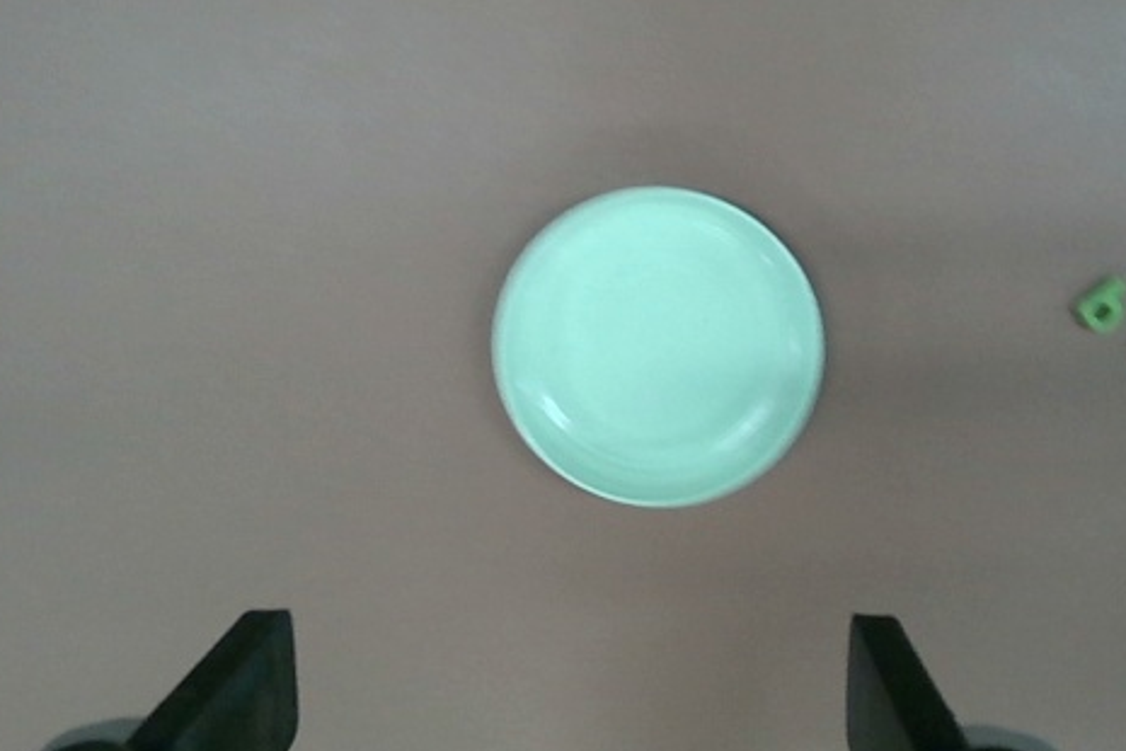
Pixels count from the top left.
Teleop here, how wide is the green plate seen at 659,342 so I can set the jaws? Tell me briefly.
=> 0.204 m wide.
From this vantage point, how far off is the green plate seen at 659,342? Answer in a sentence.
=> It's roughly 0.597 m from the lens.
